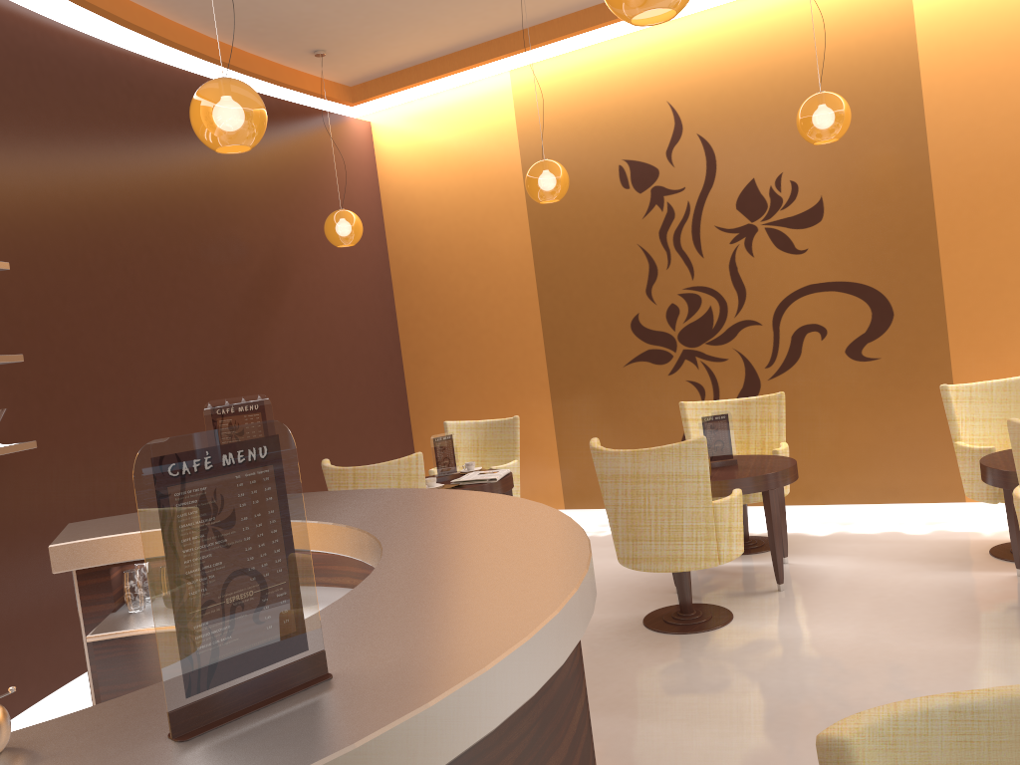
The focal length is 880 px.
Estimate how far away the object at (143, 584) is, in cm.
319.6
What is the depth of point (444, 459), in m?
6.235
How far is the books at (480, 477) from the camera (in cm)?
609.4
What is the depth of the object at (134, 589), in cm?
308.3
